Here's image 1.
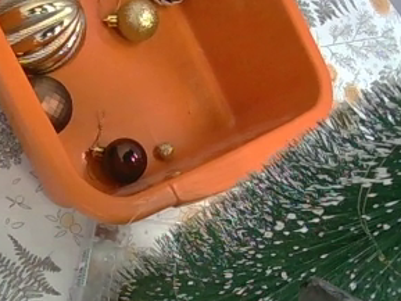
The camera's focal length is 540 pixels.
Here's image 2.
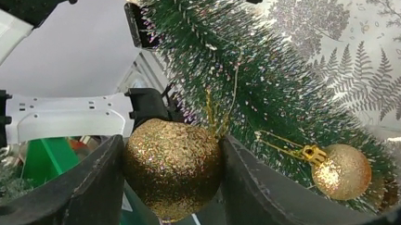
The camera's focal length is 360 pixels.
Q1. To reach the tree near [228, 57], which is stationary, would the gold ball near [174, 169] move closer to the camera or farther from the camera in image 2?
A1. Farther

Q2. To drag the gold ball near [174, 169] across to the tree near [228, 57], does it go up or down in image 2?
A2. Up

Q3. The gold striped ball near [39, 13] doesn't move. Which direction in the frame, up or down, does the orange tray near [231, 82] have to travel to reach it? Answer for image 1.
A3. Up

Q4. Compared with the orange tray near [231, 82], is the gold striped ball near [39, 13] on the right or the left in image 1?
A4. Left

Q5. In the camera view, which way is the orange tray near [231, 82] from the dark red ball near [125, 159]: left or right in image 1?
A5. Right

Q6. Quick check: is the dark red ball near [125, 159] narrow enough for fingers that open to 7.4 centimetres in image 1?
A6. Yes

